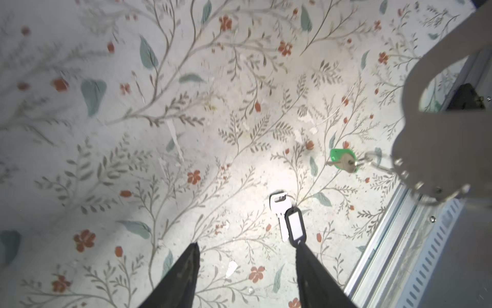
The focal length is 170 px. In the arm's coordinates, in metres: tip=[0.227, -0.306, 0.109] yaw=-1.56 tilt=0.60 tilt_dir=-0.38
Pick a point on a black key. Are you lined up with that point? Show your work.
Black key: pixel (288, 220)
Spot straight below the gripper: (221, 212)
Error right in the image ≈ 0.077 m
Error up in the image ≈ -0.013 m
Image right, in the arm's axes = (cos(yaw), sin(yaw)) = (cos(-1.56), sin(-1.56)) = (0.011, -1.000)
Image up, in the arm's axes = (-sin(yaw), cos(yaw)) = (1.000, 0.011)
Move = error right × image right + error up × image up = 0.077 × (0.011, -1.000) + (-0.013) × (1.000, 0.011) = (-0.012, -0.077) m
New position = tip + move = (0.227, -0.306) + (-0.012, -0.077) = (0.215, -0.383) m
Length of the move = √((-0.012)² + (-0.077)²) = 0.078 m
Lined up (within 0.02 m)? 0.078 ≥ 0.02, so no
